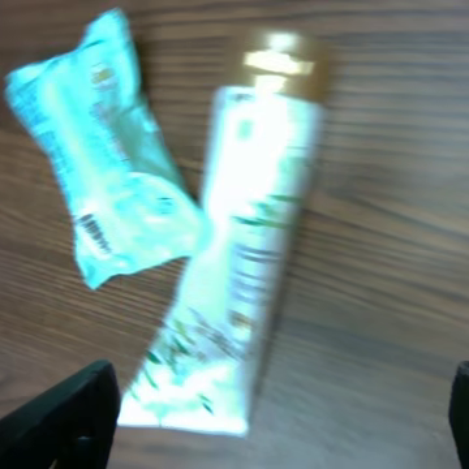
the white packet at pixel (192,386) lateral position vs fingertips ... 45 mm to the left
gripper tip distance to the teal packet at pixel (73,97) ... 191 mm
